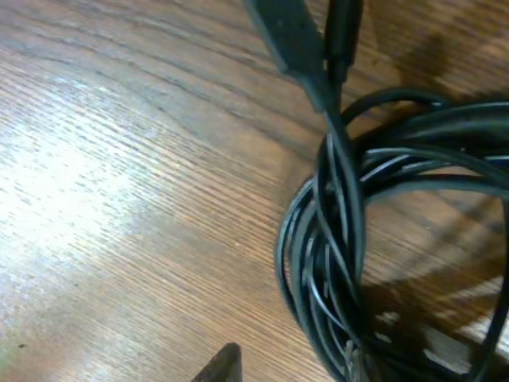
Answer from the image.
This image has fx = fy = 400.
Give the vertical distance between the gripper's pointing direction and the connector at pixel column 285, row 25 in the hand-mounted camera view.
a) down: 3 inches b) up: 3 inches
b
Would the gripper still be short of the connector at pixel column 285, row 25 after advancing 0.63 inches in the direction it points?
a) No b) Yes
b
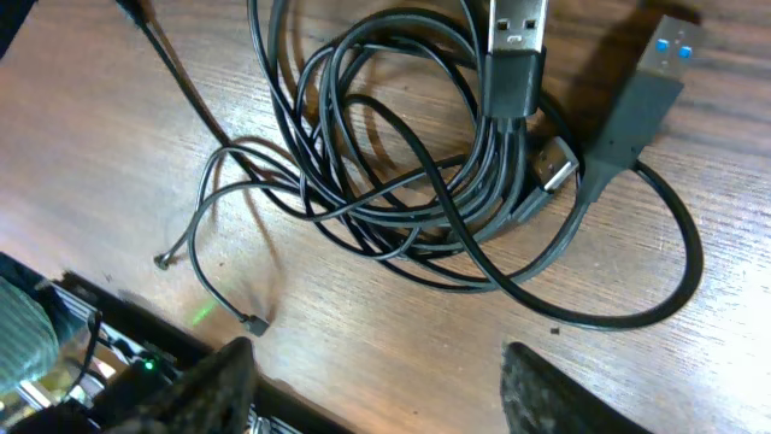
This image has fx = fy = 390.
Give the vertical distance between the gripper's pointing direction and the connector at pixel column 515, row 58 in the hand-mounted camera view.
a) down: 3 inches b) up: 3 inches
b
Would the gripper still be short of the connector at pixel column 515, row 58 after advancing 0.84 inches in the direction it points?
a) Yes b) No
a
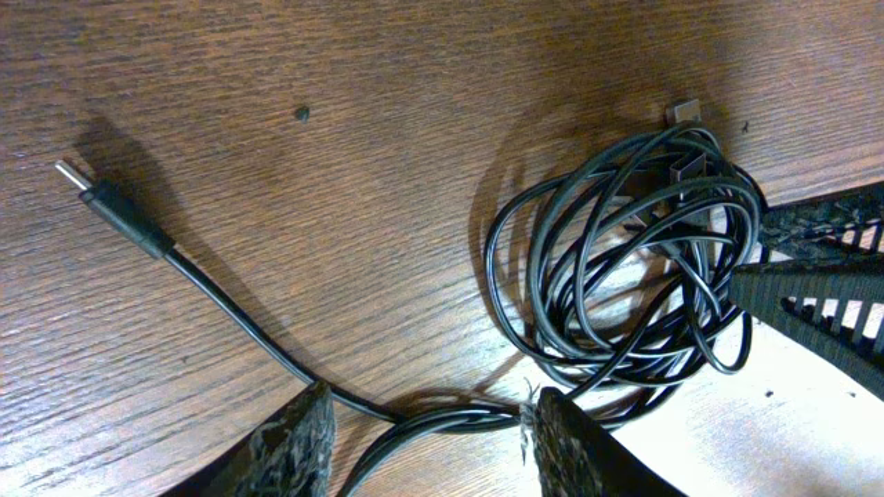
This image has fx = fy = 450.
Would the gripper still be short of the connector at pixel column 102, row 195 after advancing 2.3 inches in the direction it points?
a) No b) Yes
a
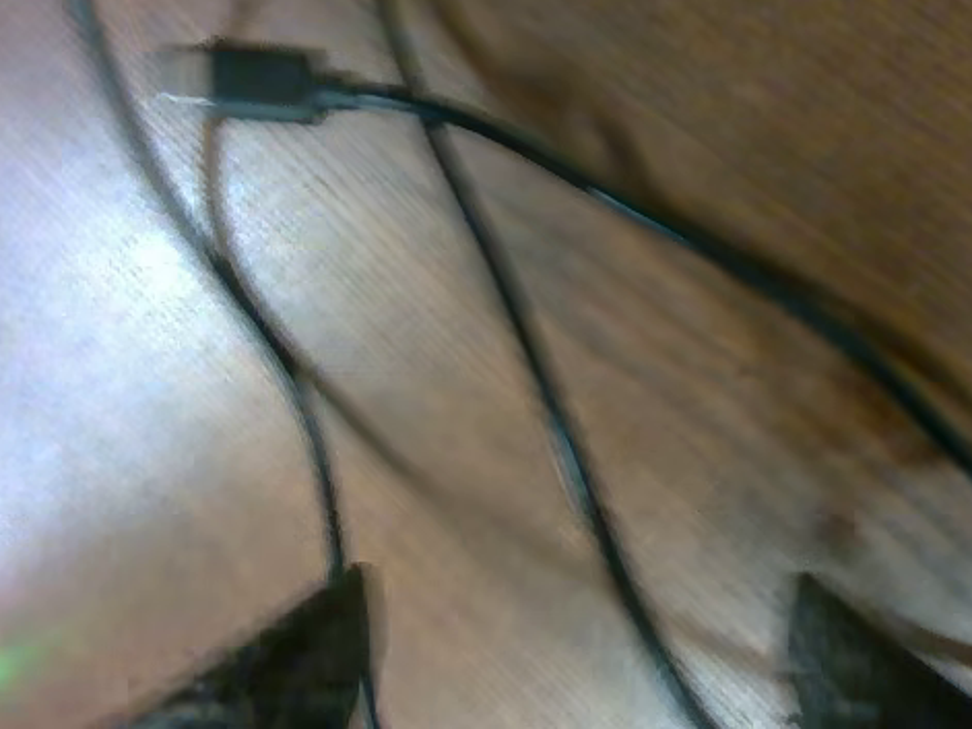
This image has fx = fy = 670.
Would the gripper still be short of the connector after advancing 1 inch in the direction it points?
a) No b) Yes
b
